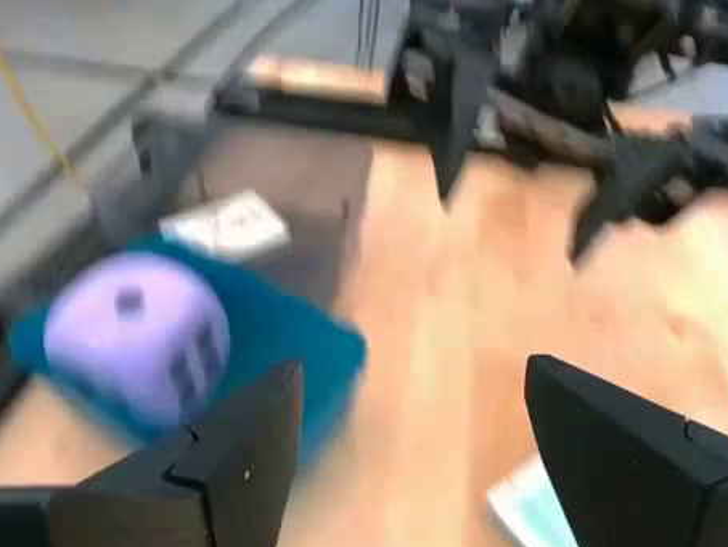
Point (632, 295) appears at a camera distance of 43.9 cm.
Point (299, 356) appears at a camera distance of 35.4 cm.
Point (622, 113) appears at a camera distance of 66.0 cm.
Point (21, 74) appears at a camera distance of 249.0 cm.
